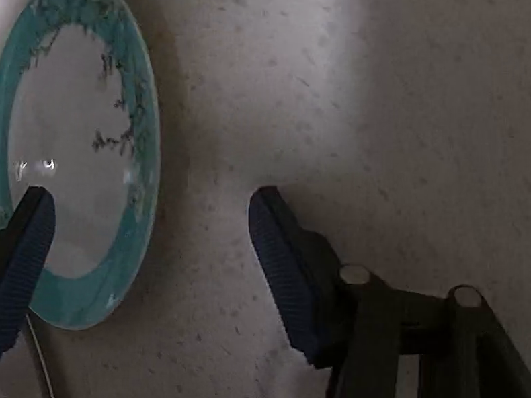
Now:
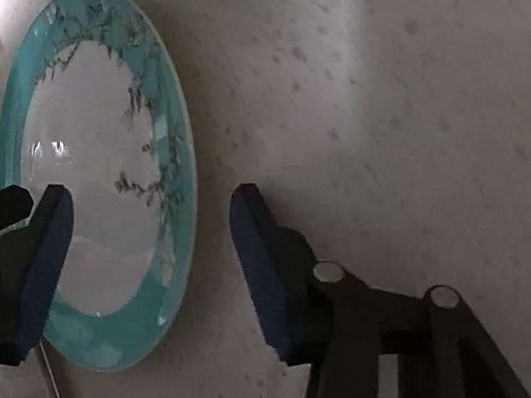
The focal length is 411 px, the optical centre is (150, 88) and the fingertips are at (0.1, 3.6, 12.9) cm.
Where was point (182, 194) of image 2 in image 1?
[148, 132]
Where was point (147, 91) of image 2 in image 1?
[117, 53]
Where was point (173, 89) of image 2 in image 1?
[138, 47]
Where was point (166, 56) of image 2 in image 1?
[131, 19]
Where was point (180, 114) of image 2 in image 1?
[145, 69]
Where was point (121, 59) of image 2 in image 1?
[94, 32]
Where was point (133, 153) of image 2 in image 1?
[106, 111]
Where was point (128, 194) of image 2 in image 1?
[103, 150]
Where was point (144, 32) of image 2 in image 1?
[113, 3]
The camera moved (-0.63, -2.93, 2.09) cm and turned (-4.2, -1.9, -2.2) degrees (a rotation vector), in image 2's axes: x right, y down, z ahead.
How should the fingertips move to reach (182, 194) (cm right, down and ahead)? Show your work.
In image 1: (148, 132)
Lens distortion: small
Without the rotation = (148, 132) rotated by (4.2, 1.9, 2.2) degrees = (161, 102)
Disparity in y = 102 - 194 = -92 px
Pixels from centre = 102 - 88 = 14 px
Depth = (focal length · move down - pixels from centre · move ahead) / disparity = (411 · (-2.93) - 14 · 2.09) / (-92) = (-1204.23 - 29.26) / (-92) = -1233.49 / (-92) = 13.4 cm
Right of the camera = (x - centre x) · depth / focal length = (182 - 150) · 13.4 / 411 = 1.0 cm
Down from the camera = (y - centre y) · depth / focal length = (194 - 88) · 13.4 / 411 = 3.5 cm
Offset = (right, down, depth) - fingertips = (1.0, 3.5, 13.4) - (0.1, 3.6, 12.9) = (0.9, -0.1, 0.5) cm
Between the fingers? yes
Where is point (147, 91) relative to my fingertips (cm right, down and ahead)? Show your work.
In image 1: (117, 53)
Lens distortion: small
Without the rotation = (117, 53) rotated by (4.2, 1.9, 2.2) degrees = (132, 22)
Disparity in y = 22 - 91 = -69 px
Pixels from centre = 22 - 88 = -66 px
Depth = (focal length · move down - pixels from centre · move ahead) / disparity = (411 · (-2.93) - (-66) · 2.09) / (-69) = (-1204.23 - (-137.94)) / (-69) = -1066.29 / (-69) = 15.5 cm
Right of the camera = (x - centre x) · depth / focal length = (147 - 150) · 15.5 / 411 = -0.1 cm
Down from the camera = (y - centre y) · depth / focal length = (91 - 88) · 15.5 / 411 = 0.1 cm
Offset = (right, down, depth) - fingertips = (-0.1, 0.1, 15.5) - (0.1, 3.6, 12.9) = (-0.2, -3.5, 2.6) cm
Between the fingers? no
